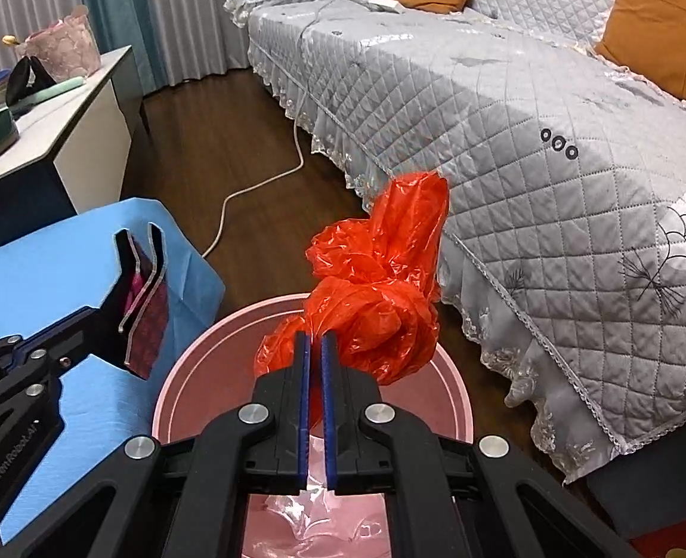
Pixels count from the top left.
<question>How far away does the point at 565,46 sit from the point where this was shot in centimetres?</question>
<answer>61.1</answer>
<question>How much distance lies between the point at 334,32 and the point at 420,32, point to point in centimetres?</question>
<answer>19.2</answer>
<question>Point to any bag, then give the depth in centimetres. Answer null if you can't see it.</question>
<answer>374,305, 13.9cm</answer>
